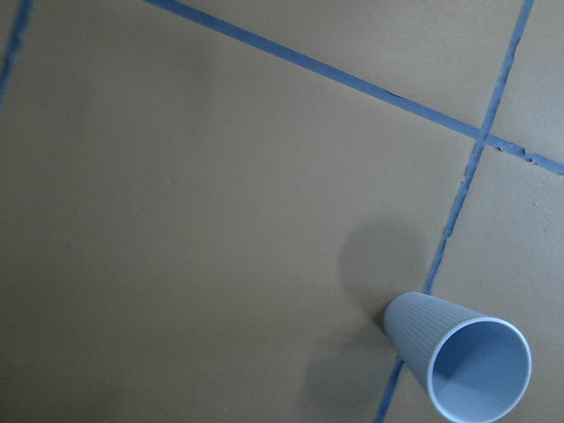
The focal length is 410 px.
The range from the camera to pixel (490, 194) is 0.399 m.
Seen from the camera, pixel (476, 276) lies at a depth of 0.406 m.
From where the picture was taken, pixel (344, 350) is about 0.390 m away.
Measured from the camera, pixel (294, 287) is 0.376 m away.
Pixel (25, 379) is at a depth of 0.345 m.
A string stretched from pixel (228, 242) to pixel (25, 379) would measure 0.206 m.
